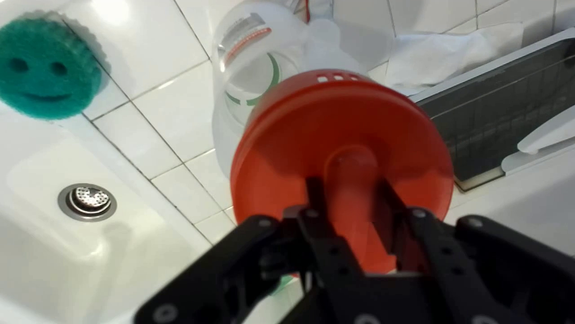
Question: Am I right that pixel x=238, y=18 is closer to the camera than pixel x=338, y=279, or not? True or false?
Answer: false

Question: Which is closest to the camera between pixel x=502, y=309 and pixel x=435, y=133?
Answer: pixel x=502, y=309

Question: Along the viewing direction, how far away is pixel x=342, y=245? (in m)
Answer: ~0.100 metres

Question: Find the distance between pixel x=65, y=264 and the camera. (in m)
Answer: ~0.752 metres

